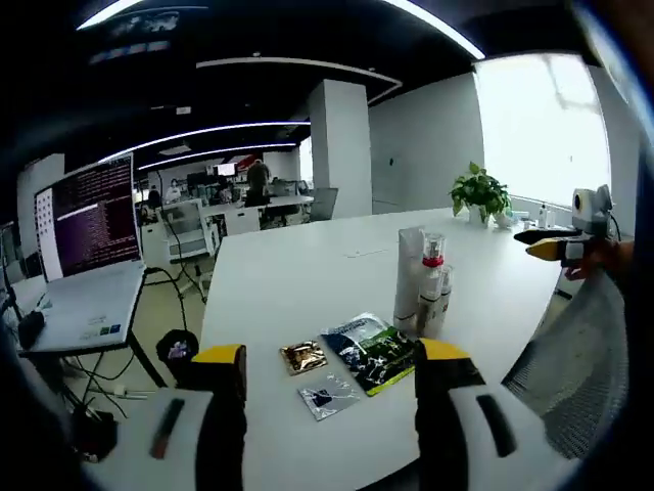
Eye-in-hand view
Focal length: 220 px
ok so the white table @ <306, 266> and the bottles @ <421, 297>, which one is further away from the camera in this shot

The white table.

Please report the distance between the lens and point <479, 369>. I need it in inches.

Maybe 9.0 in.

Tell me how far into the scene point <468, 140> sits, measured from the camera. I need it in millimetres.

I'd estimate 2155 mm.

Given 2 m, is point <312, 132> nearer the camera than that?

nope

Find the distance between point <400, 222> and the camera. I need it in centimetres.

119.4 cm, roughly.

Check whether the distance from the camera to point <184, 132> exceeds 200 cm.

yep

